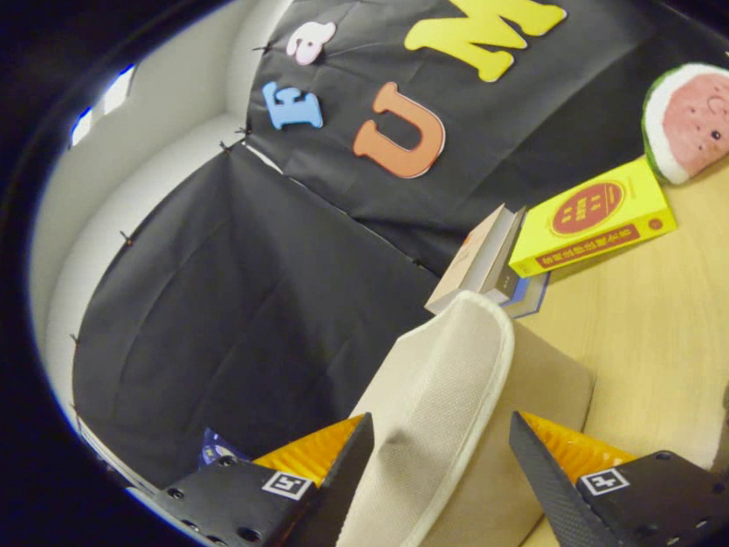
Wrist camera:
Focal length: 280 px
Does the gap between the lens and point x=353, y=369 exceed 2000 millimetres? Nope.
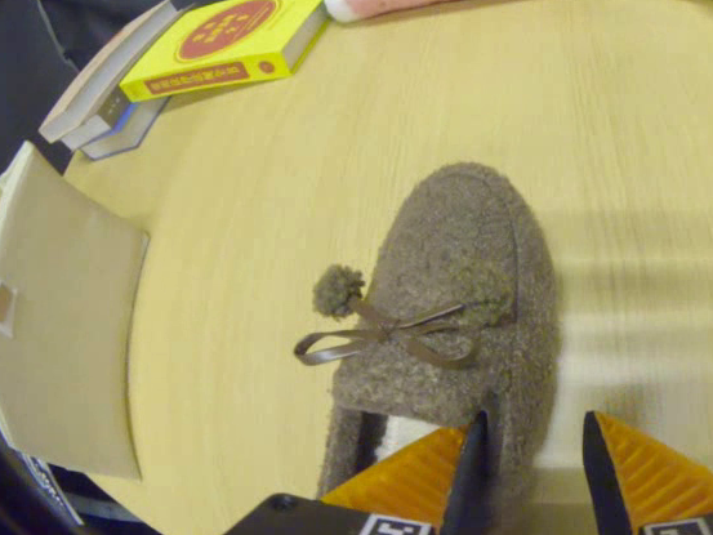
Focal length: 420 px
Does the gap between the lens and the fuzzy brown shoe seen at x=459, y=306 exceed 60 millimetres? Yep.
